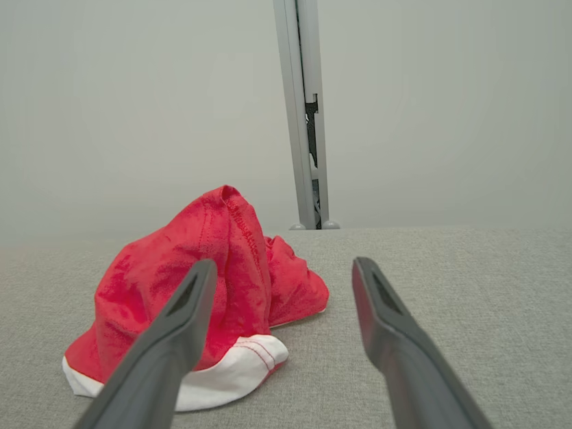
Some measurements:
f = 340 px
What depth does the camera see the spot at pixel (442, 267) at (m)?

0.335 m

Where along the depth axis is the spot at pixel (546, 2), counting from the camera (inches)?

20.7 in

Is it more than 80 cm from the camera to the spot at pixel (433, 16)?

nope

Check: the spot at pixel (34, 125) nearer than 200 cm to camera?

yep

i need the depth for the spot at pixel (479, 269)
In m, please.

0.327 m

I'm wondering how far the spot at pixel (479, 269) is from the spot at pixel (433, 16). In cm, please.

44.7 cm

